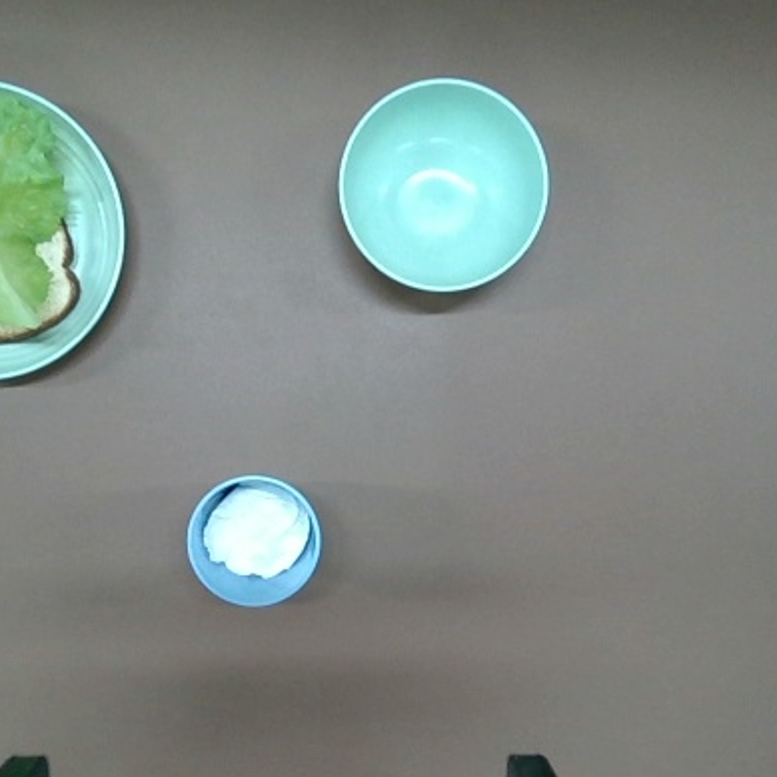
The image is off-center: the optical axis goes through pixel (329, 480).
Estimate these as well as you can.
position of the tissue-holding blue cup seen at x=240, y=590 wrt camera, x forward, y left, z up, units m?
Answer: (0.538, 0.062, -0.076)
